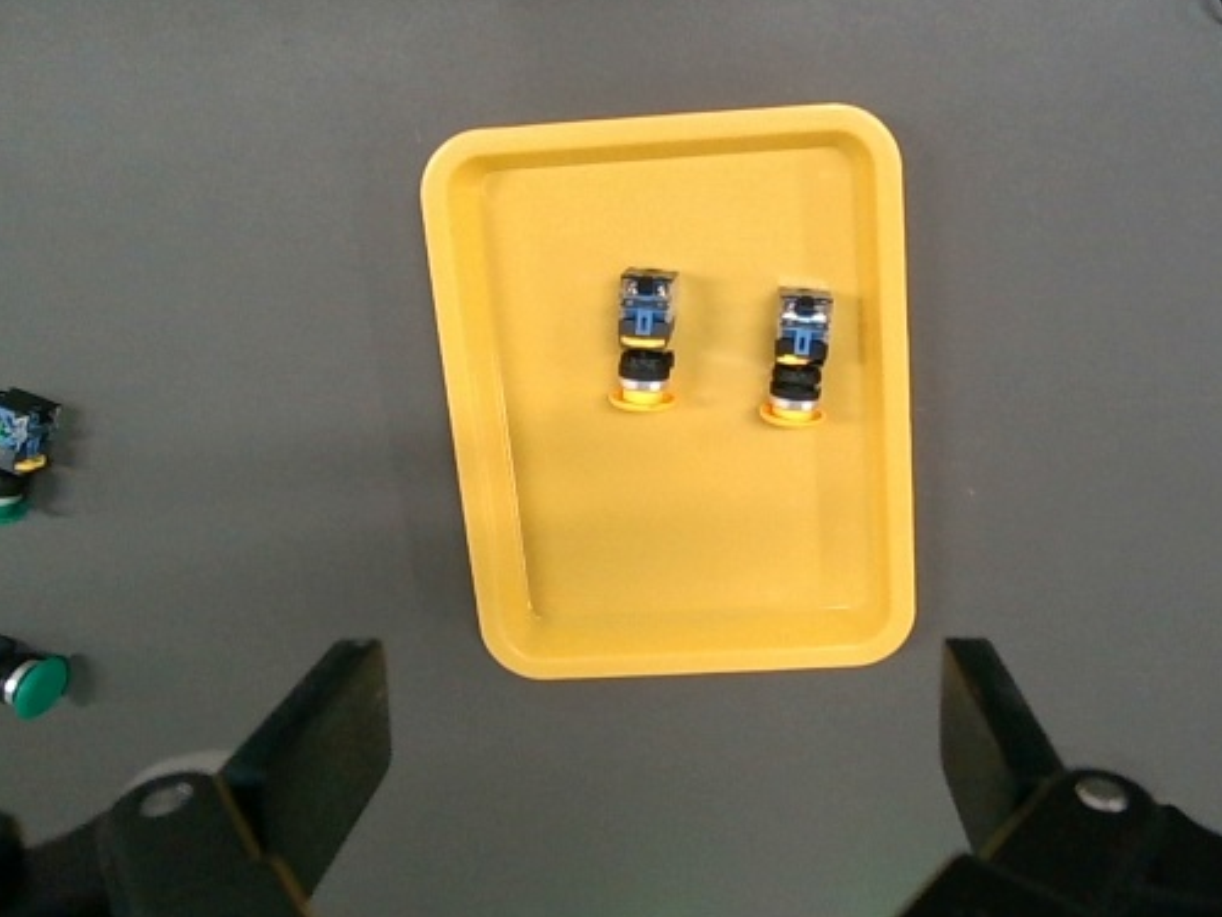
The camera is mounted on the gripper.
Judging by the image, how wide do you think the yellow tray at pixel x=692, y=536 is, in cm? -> 26.5
